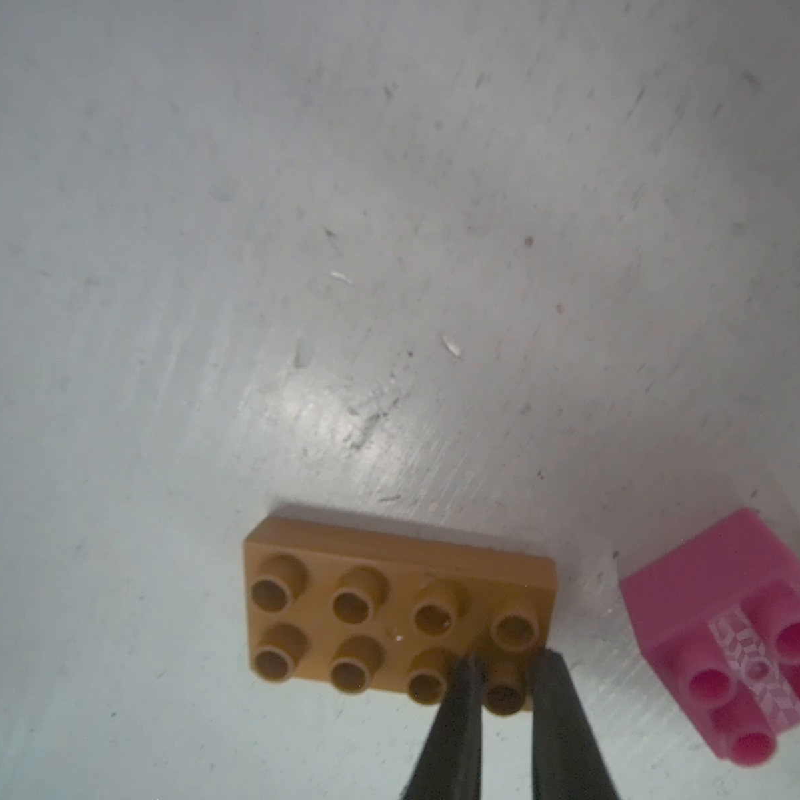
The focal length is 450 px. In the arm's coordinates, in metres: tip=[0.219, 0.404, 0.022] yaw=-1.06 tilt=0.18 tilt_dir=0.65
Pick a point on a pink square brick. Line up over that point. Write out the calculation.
Pink square brick: at (739, 638)
Going straight down, the gripper lands at: (486, 668)
Gap right in the picture ≈ 0.045 m
Gap up in the picture ≈ 0.016 m
Picture right, in the arm's axes = (cos(yaw), sin(yaw)) = (cos(-1.06), sin(-1.06)) = (0.489, -0.872)
Picture up, in the arm's axes = (-sin(yaw), cos(yaw)) = (0.872, 0.489)
Move = gap right * picture right + gap up * picture up = 0.045 * (0.489, -0.872) + 0.016 * (0.872, 0.489) = (0.036, -0.031) m
Target = tip + move = (0.219, 0.404) + (0.036, -0.031) = (0.255, 0.373) m
Distance to move = sqrt(0.036^2 + (-0.031)^2) = 0.048 m
Lined up before moving (within 0.02 m)? 0.048 >= 0.02, so no
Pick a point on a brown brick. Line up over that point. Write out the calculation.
Brown brick: at (387, 617)
Going straight down, the gripper lands at: (486, 668)
Gap right in the picture ≈ -0.020 m
Gap up in the picture ≈ 0.011 m
Picture right, in the arm's axes = (cos(yaw), sin(yaw)) = (cos(-1.06), sin(-1.06)) = (0.489, -0.872)
Picture up, in the arm's axes = (-sin(yaw), cos(yaw)) = (0.872, 0.489)
Move = gap right * picture right + gap up * picture up = -0.020 * (0.489, -0.872) + 0.011 * (0.872, 0.489) = (0.000, 0.023) m
Target = tip + move = (0.219, 0.404) + (0.000, 0.023) = (0.219, 0.427) m
Distance to move = sqrt(0.000^2 + 0.023^2) = 0.023 m
Lined up before moving (within 0.02 m)? 0.023 >= 0.02, so no
